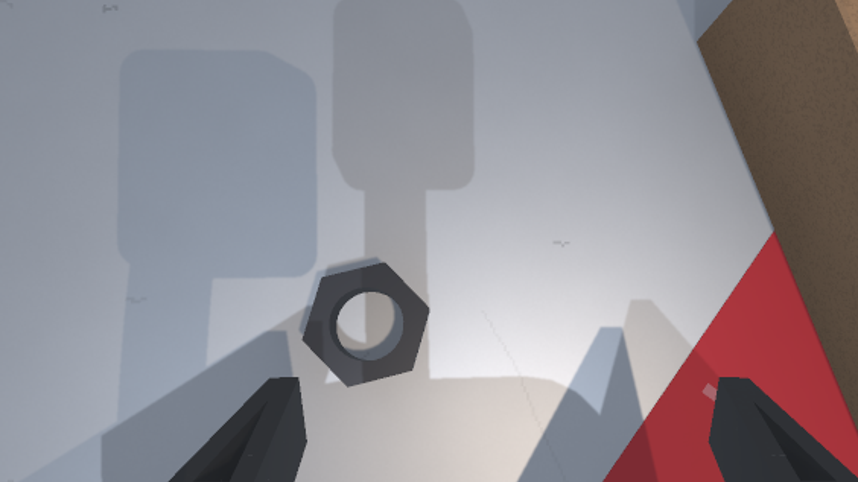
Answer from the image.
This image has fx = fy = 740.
[request] How far must the jaws travel forward to reach the level of the nut, in metres?
[reply] roughly 0.038 m
[request] You're trying to reach the nut. Move left or right?
[reply] left
[request] In order to align with the surface at column 432, row 225, should the arm translate left or right?
[reply] left
[request] Is the gripper currently to the right of the surface at column 714, row 291, so that it must move left?
[reply] no
[request] How far is the surface at column 642, row 444 from where the fingertips are, in metres?
[reply] roughly 0.063 m
[request] From the tips of the fingers, how far forward along the approach axis is the surface at column 432, row 225, in metres?
[reply] roughly 0.063 m
[request] Tell me the along-axis distance from the gripper's tips to the surface at column 714, row 291. Answer in metres.
[reply] roughly 0.059 m
